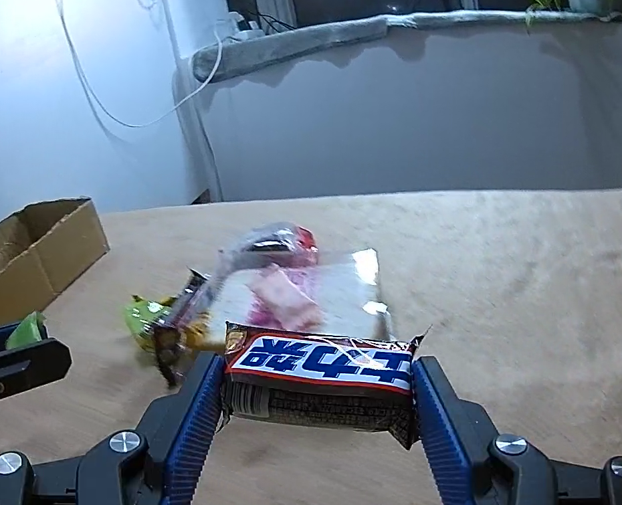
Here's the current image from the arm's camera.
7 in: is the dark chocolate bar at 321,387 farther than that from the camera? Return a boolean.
false
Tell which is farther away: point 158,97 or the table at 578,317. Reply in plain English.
Of point 158,97 and the table at 578,317, the more distant from the viewpoint is point 158,97.
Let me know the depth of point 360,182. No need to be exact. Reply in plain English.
Point 360,182 sits 34 in from the camera.
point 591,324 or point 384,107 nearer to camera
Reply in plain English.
Looking at point 591,324 and point 384,107, the camera sits closer to point 591,324.
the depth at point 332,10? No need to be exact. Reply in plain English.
Along the camera's viewing axis, point 332,10 is 54 in out.
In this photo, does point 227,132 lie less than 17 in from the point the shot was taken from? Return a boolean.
false
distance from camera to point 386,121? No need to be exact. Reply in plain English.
The depth at point 386,121 is 31 in.
